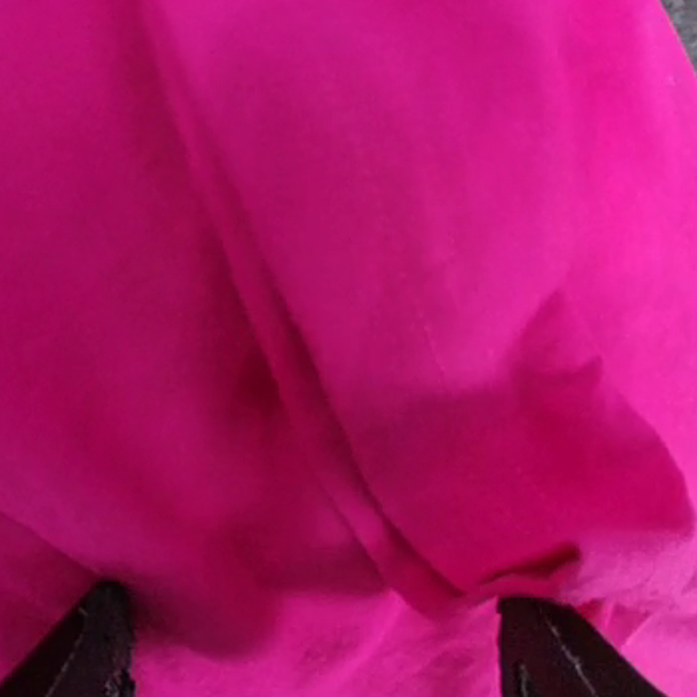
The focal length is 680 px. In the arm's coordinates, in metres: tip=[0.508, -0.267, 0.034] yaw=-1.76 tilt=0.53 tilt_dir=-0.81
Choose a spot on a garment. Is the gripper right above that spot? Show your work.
Garment: pixel (214, 212)
Where the gripper would land: (309, 600)
Error right in the picture ≈ -0.012 m
Error up in the picture ≈ 0.060 m
Picture right, in the arm's axes = (cos(yaw), sin(yaw)) = (cos(-1.76), sin(-1.76)) = (-0.188, -0.982)
Picture up, in the arm's axes = (-sin(yaw), cos(yaw)) = (0.982, -0.188)
Move = error right * picture right + error up * picture up = -0.012 * (-0.188, -0.982) + 0.060 * (0.982, -0.188) = (0.061, 0.001) m
Goal = tip + move = (0.508, -0.267) + (0.061, 0.001) = (0.569, -0.266) m
Length of the move = sqrt(0.061^2 + 0.001^2) = 0.061 m
Lined up (within 0.02 m)? 0.061 >= 0.02, so no
